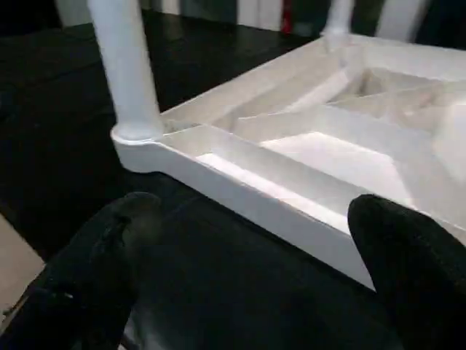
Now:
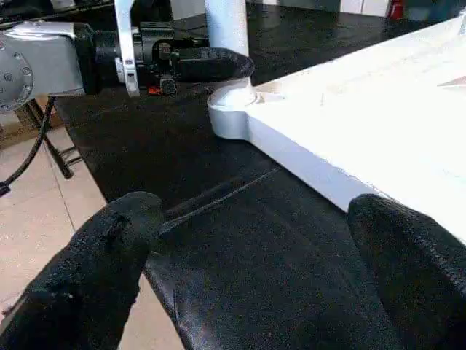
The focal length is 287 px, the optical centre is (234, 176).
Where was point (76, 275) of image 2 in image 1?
on the gripper
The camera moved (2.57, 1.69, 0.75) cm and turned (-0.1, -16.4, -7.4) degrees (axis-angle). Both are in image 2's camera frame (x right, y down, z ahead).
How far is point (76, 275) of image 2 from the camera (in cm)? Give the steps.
Match in image 1: it moves with the camera, so can't triangulate
Estimated depth ≈ 6.4 cm
